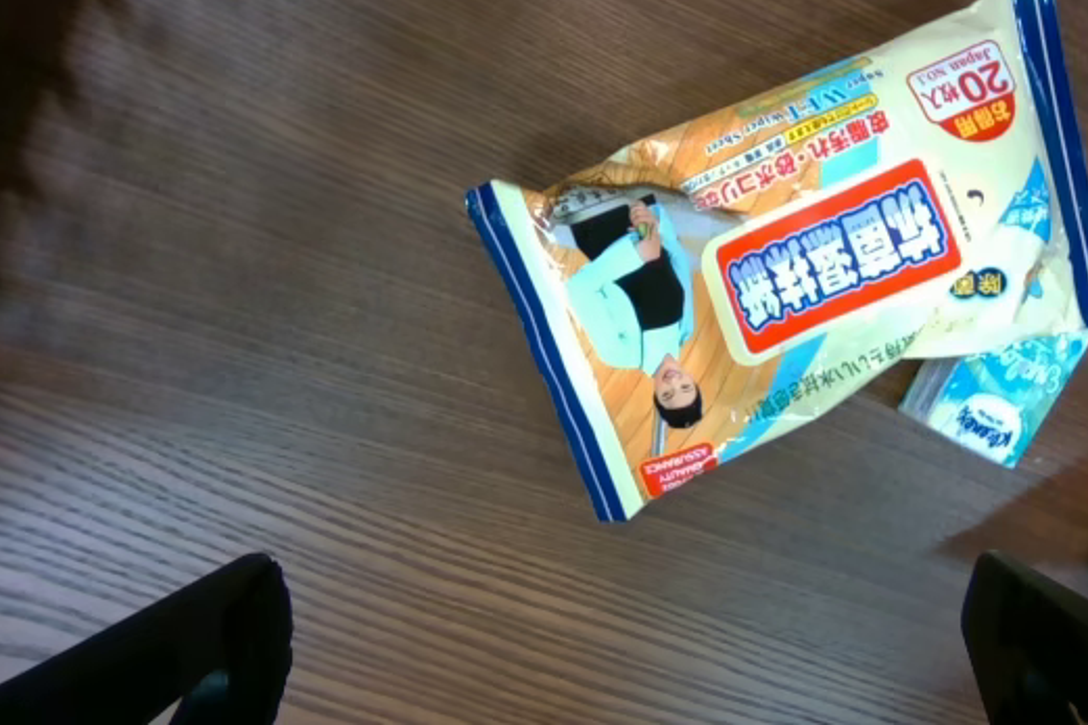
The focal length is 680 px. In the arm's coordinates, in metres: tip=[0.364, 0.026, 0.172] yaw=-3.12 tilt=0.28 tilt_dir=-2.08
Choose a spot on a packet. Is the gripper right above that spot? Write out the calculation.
Packet: at (842, 230)
Going straight down, the gripper lands at: (563, 357)
Error right in the picture: about 0.100 m
Error up in the picture: about 0.045 m
Picture right, in the arm's axes = (cos(yaw), sin(yaw)) = (cos(-3.12), sin(-3.12)) = (-1.000, -0.022)
Picture up, in the arm's axes = (-sin(yaw), cos(yaw)) = (0.022, -1.000)
Move = error right * picture right + error up * picture up = 0.100 * (-1.000, -0.022) + 0.045 * (0.022, -1.000) = (-0.099, -0.047) m
Goal = tip + move = (0.364, 0.026) + (-0.099, -0.047) = (0.265, -0.021) m
Length of the move = sqrt((-0.099)^2 + (-0.047)^2) = 0.110 m
Lined up (within 0.02 m)? 0.110 >= 0.02, so no
